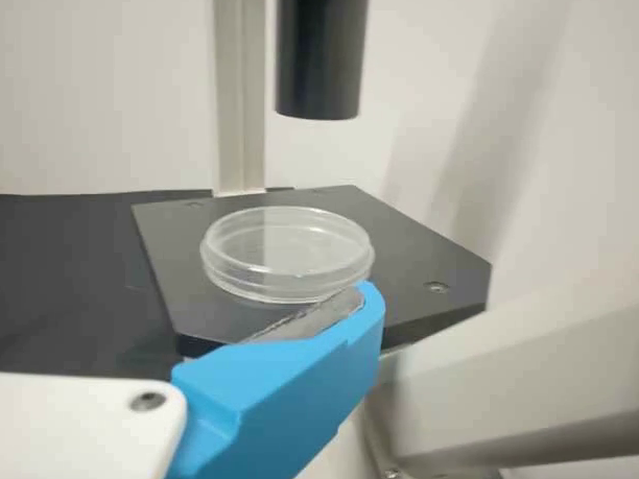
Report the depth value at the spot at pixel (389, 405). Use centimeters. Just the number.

16.9

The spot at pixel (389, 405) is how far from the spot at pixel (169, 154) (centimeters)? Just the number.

78.2

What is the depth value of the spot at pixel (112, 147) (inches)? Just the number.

32.4

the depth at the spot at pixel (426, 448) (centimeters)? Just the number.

15.4

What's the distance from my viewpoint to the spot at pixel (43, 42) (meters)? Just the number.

0.731

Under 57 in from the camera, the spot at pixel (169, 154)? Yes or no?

yes

